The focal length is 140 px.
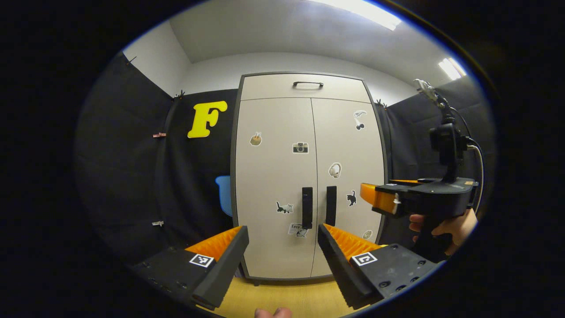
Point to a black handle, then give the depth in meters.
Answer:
(307, 84), 0.474 meters

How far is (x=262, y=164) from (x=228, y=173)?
0.49 metres

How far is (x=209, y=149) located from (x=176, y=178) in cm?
33.6

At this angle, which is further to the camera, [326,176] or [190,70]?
[190,70]

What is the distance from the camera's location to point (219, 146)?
845mm

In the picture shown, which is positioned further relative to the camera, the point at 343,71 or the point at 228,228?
the point at 343,71

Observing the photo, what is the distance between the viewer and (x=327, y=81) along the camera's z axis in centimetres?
47.4

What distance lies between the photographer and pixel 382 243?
661 mm

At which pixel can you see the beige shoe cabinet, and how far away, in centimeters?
(309, 176), 42.1 centimeters

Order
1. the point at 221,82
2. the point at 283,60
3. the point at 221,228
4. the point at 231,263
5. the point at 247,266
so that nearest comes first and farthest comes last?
the point at 231,263 → the point at 247,266 → the point at 221,228 → the point at 221,82 → the point at 283,60

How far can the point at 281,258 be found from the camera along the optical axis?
0.41 meters

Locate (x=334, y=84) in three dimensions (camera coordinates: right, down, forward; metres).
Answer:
(0.216, -0.358, 0.471)

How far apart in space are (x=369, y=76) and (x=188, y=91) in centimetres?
213.8

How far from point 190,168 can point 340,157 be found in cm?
87.7

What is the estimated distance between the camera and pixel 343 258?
0.233 feet

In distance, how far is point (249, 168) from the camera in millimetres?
426

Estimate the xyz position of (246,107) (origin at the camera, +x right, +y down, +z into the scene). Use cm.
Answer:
(-12.4, -21.9, 46.0)

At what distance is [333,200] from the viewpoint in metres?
0.38

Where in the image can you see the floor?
(291, 296)

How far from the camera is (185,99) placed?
0.85 metres
